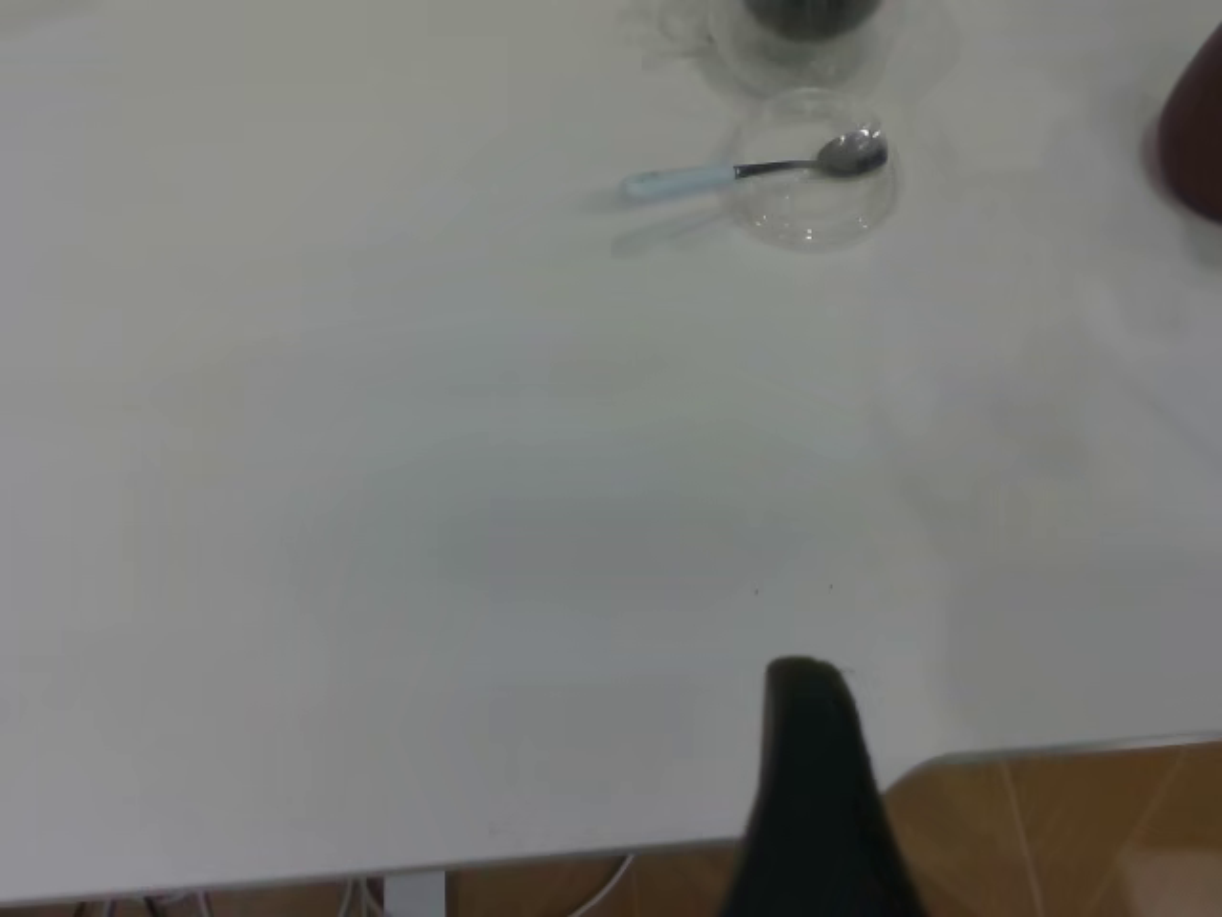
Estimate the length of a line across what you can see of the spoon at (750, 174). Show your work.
Real size ≈ 12.8 cm
Edges: (631, 200), (887, 146)
Size in pixels = √((887 − 631)² + (200 − 146)²) = 262 px
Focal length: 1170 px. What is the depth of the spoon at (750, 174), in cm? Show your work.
Distance from the camera = focal length × real size ÷ size in pixels = 1170 × 12.8 ÷ 262 = 57.2 cm
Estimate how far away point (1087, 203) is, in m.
0.566
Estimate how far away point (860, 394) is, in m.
0.524
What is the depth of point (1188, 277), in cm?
54.7
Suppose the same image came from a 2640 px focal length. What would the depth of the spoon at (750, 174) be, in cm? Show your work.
Distance from the camera = focal length × real size ÷ size in pixels = 2640 × 12.8 ÷ 262 = 129.0 cm
